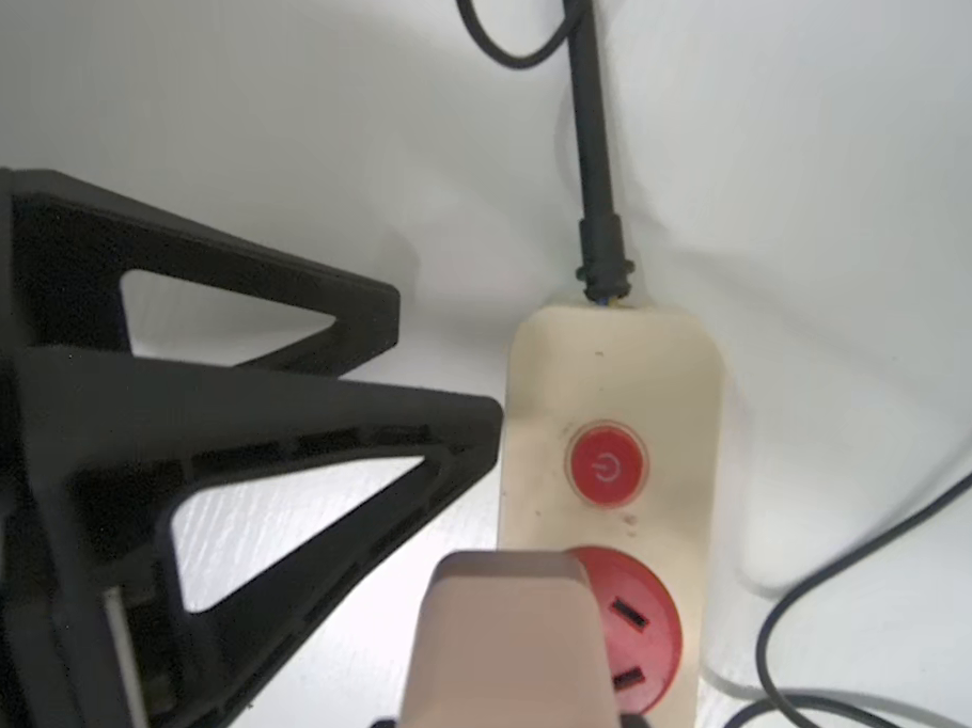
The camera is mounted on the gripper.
Which is farther out, the red switch @ (x=608, y=465) or the pink-beige adapter @ (x=500, y=646)?
The red switch is the farther one.

Is the red switch @ (x=608, y=465)'s width under 40 millimeters?
Yes

